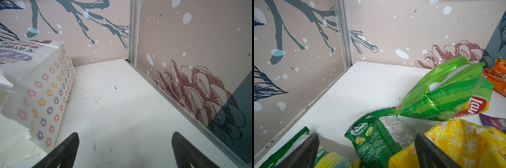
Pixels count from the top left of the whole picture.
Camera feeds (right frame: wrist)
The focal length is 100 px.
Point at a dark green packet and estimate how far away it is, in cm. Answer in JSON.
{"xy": [378, 141], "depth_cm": 15.9}
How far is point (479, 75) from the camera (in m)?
0.132
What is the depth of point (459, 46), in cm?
37.8
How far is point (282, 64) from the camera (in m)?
0.268
